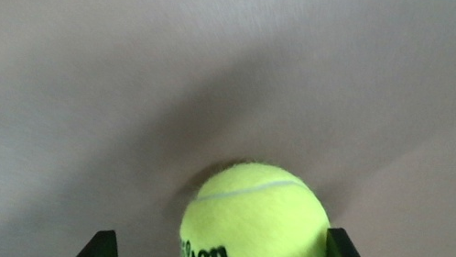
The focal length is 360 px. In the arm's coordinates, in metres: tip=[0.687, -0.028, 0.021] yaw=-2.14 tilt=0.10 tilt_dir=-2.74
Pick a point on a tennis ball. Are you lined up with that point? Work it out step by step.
Tennis ball: at (255, 225)
Going straight down, the gripper lands at: (222, 236)
Offset right in the image ~ 0.012 m
Offset up in the image ~ 0.020 m
Image right, in the arm's axes = (cos(yaw), sin(yaw)) = (cos(-2.14), sin(-2.14)) = (-0.539, -0.842)
Image up, in the arm's axes = (-sin(yaw), cos(yaw)) = (0.842, -0.539)
Move = offset right * image right + offset up * image up = 0.012 * (-0.539, -0.842) + 0.020 * (0.842, -0.539) = (0.010, -0.021) m
New position = tip + move = (0.687, -0.028) + (0.010, -0.021) = (0.697, -0.049) m
Distance to move = sqrt(0.010**2 + (-0.021)**2) = 0.023 m
Lined up (within 0.02 m)? 0.023 >= 0.02, so no
